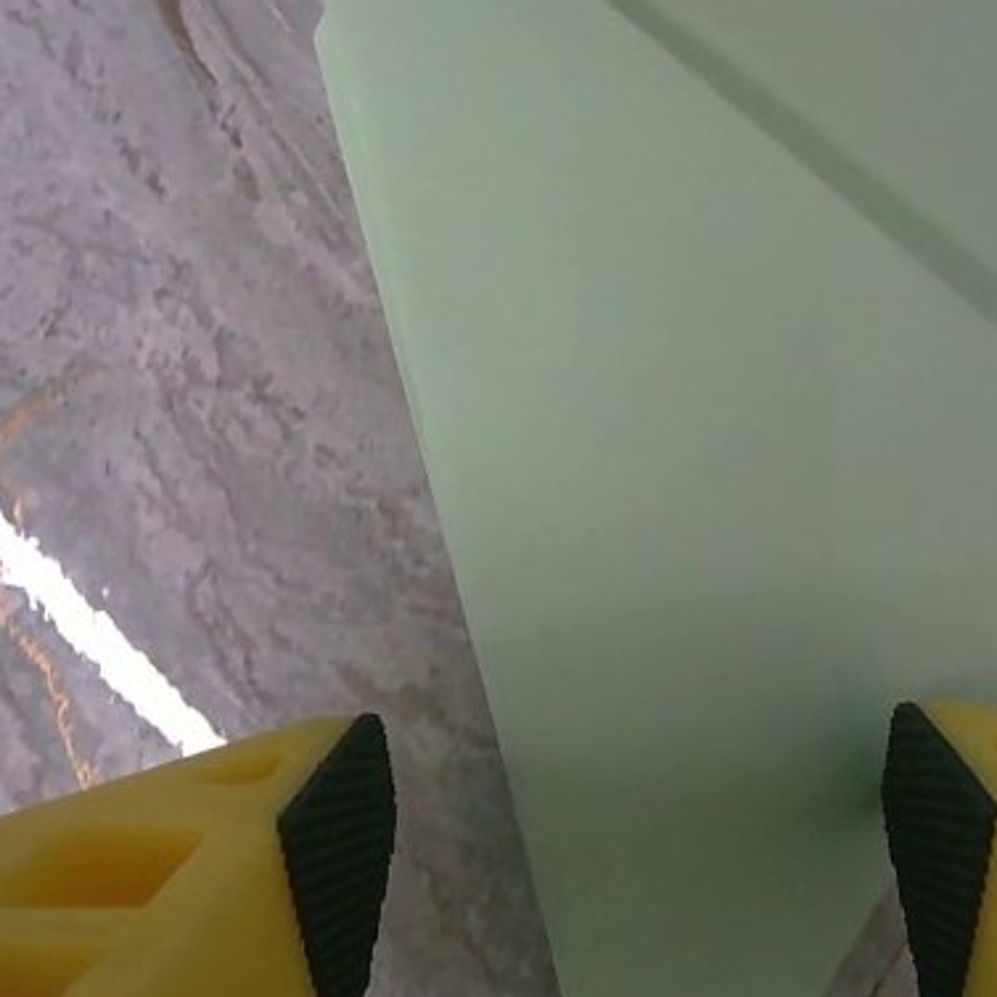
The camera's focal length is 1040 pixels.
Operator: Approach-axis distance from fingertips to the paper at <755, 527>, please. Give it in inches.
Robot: 1.0in
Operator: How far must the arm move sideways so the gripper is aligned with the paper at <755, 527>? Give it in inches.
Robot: 0.5in right
